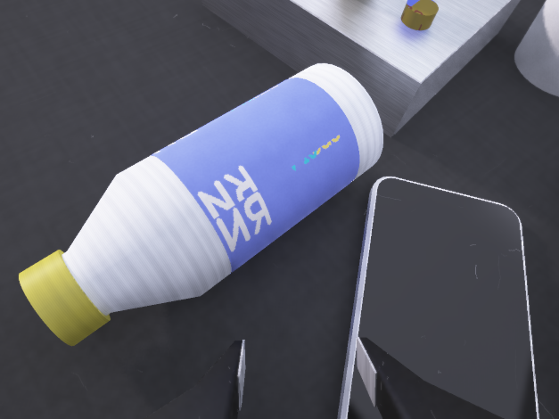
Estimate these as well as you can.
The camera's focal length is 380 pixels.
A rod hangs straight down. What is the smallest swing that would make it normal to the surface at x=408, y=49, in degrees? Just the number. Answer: 0
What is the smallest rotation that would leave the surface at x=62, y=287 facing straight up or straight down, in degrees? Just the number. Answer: 14
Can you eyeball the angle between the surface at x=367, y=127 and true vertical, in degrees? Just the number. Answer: 45
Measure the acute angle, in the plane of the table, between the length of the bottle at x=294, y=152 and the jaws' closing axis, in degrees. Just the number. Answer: 39
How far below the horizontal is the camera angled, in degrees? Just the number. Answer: 61
